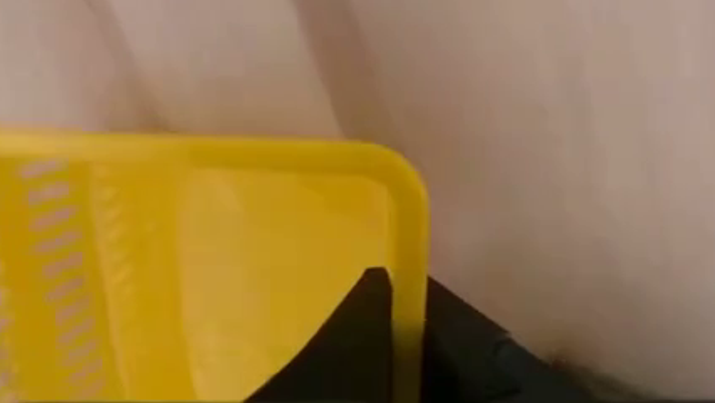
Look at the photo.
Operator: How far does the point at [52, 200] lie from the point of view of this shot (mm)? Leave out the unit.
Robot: 146
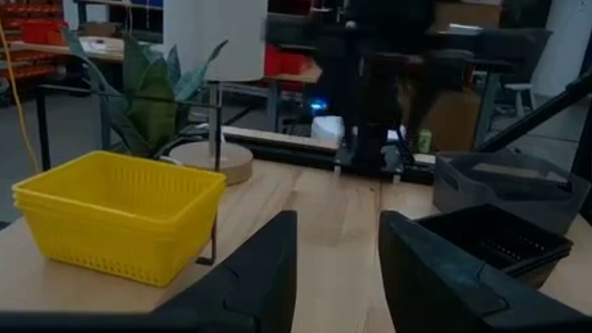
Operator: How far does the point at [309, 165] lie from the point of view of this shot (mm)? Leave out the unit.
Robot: 868
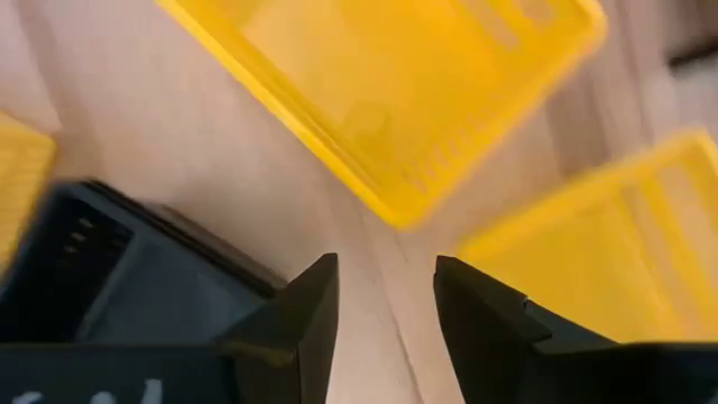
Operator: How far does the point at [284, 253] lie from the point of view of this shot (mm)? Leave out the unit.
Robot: 199
